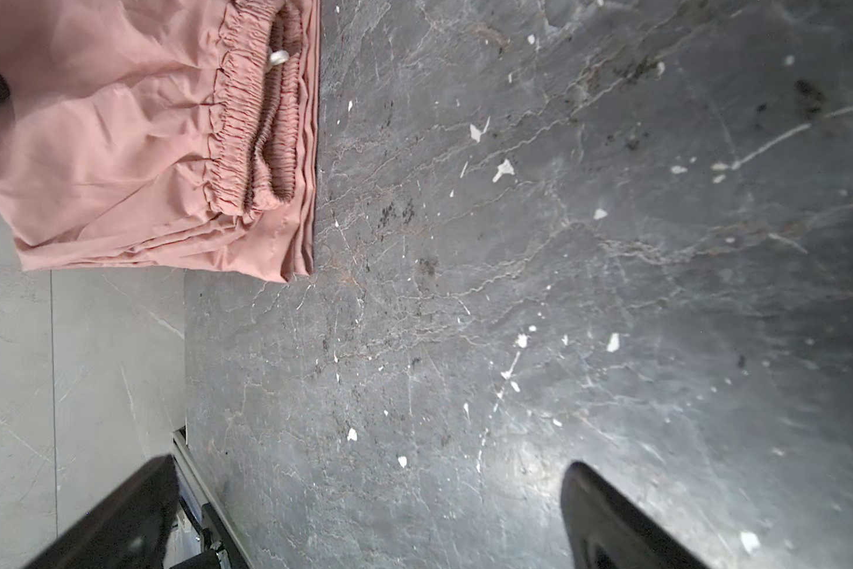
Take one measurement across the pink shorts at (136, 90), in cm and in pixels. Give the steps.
Actual span ≈ 23.1 cm
Endpoints: (9, 88), (317, 93)
Span in pixels = √((317 - 9)² + (93 - 88)²) = 308 px
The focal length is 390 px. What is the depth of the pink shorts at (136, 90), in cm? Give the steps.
Distance = focal length · actual span / span in pixels = 390 · 23.1 / 308 = 29.2 cm
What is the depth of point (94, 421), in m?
0.657
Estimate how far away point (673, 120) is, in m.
0.130
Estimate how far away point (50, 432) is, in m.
0.622
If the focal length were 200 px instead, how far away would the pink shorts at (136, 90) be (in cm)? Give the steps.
Distance = focal length · actual span / span in pixels = 200 · 23.1 / 308 = 15.0 cm
